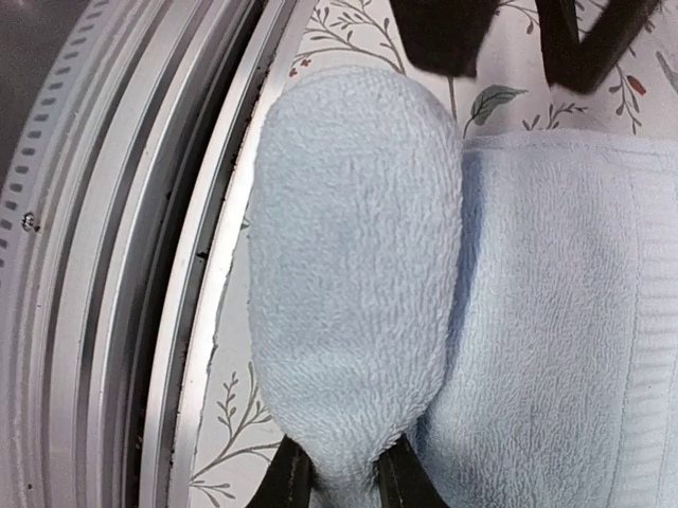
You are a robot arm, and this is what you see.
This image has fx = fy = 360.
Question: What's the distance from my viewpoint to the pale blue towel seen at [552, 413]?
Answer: Depth: 0.095 m.

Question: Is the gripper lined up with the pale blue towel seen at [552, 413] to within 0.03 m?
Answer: No.

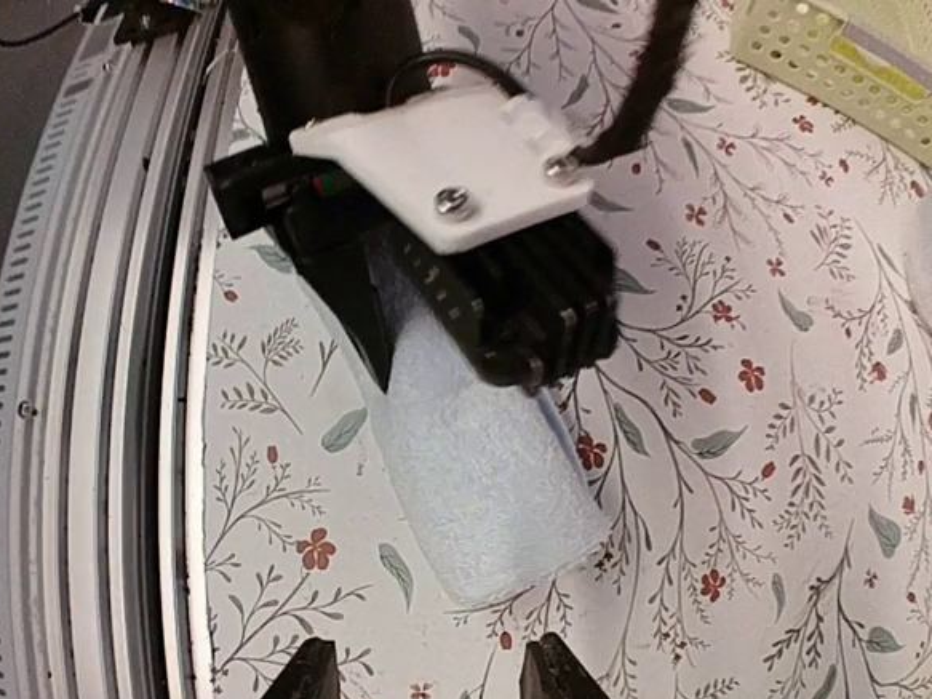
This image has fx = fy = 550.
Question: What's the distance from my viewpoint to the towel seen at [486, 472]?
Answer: Depth: 0.181 m.

